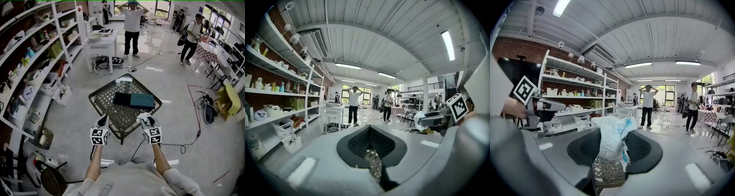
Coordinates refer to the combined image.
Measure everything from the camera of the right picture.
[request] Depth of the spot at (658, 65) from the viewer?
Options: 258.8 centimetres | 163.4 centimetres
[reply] 258.8 centimetres
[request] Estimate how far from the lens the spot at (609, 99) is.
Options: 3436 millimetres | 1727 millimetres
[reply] 3436 millimetres
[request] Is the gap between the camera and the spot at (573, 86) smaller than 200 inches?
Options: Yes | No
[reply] Yes
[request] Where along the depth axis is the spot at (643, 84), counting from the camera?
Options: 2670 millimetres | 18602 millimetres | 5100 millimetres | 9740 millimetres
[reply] 5100 millimetres
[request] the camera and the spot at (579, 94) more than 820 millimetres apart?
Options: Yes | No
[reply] Yes
